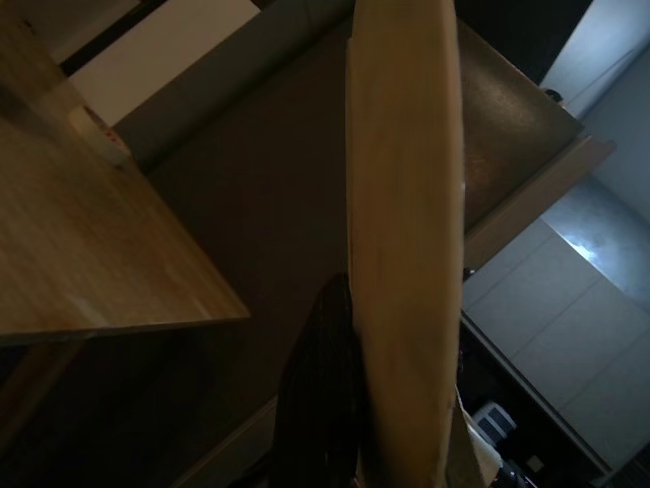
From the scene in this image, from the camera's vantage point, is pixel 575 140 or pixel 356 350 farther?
pixel 575 140

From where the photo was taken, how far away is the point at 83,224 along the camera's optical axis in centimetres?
36.2

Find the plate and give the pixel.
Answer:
(401,254)

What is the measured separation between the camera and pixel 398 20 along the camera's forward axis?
60 millimetres

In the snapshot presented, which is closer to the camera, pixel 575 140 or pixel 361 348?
pixel 361 348

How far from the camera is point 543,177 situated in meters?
0.844

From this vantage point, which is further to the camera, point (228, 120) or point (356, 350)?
point (228, 120)

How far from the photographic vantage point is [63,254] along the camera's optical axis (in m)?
0.292

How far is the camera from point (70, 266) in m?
0.289

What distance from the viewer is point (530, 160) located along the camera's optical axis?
85.6 cm

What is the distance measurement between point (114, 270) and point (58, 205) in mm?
70

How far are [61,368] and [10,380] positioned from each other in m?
0.076

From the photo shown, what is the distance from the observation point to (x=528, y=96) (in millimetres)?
894

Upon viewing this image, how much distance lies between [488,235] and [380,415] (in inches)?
32.32

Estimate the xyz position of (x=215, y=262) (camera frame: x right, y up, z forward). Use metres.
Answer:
(-0.226, -0.039, 0.816)

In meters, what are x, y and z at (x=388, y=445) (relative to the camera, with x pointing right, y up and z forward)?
(0.009, -0.030, 0.061)

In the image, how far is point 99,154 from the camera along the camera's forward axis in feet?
1.886

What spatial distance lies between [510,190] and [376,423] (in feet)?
2.857
